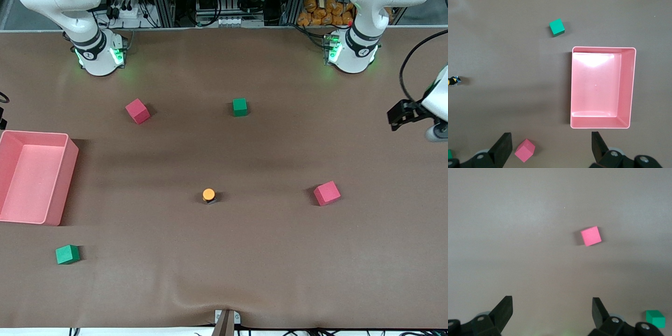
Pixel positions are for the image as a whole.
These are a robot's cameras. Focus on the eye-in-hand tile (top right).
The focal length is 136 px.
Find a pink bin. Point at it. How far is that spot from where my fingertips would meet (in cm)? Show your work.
Where the fingertips would meet: pixel (552, 133), depth ~ 16.4 cm
Pink bin: pixel (631, 88), depth ~ 53.0 cm
Ahead = object depth - fingertip depth = 53.0 - 16.4 = 36.6 cm
Right of the fingertips ~ 29.1 cm
Down from the fingertips ~ -4.6 cm
Straight-line distance = sqrt(ahead**2 + right**2 + down**2) = sqrt(36.6**2 + 29.1**2 + (-4.6)**2) = 47.0 cm
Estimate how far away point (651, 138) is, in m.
0.66
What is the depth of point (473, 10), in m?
0.57
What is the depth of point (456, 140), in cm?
65.9
